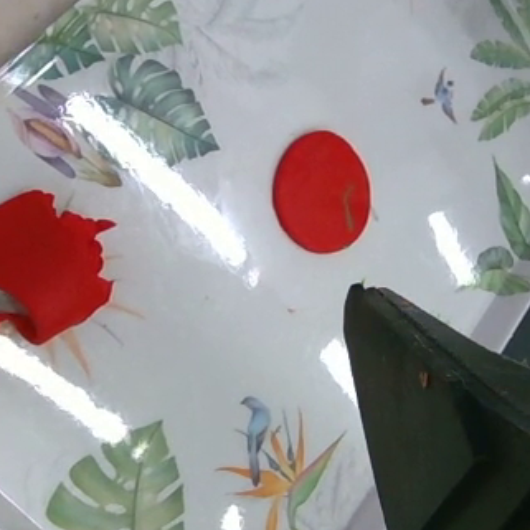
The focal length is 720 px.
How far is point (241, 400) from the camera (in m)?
0.358
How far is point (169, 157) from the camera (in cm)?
34.4
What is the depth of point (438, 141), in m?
0.428
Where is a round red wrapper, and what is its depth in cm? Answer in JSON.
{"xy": [322, 177], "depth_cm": 38.2}
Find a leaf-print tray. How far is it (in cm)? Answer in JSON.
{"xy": [327, 7], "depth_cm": 39.4}
